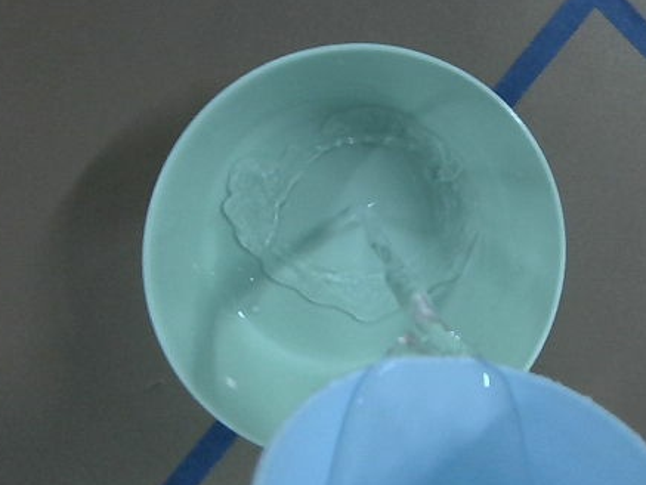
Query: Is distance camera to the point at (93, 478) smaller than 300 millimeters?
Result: yes
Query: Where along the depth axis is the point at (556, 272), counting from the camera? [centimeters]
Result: The depth is 20 centimeters.
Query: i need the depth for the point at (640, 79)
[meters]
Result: Roughly 0.24 meters from the viewpoint.
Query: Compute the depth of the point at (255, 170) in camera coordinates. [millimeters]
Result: About 223 millimeters from the camera.
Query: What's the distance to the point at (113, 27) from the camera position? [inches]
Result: The camera is 9 inches from the point at (113, 27).
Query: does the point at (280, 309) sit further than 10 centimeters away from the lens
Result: yes
